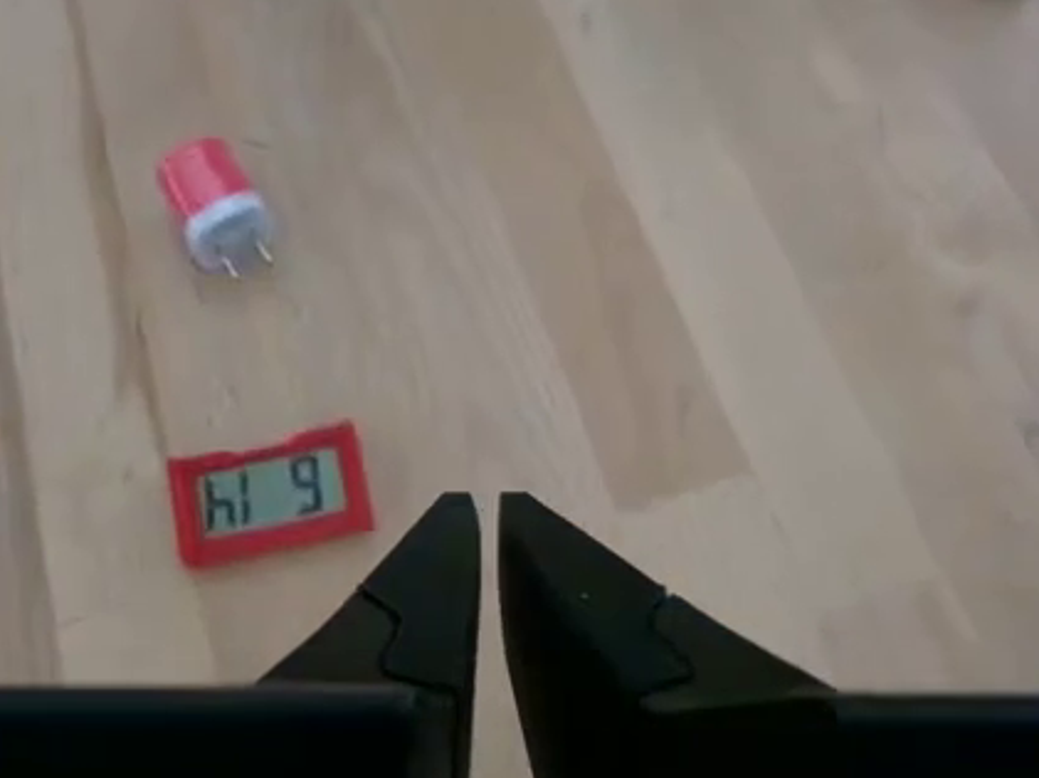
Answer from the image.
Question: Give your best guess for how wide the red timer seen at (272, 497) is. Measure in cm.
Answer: roughly 3.3cm

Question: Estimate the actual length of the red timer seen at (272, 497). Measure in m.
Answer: My estimate is 0.061m.

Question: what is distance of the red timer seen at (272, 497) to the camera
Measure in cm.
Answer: Approximately 25.8cm.

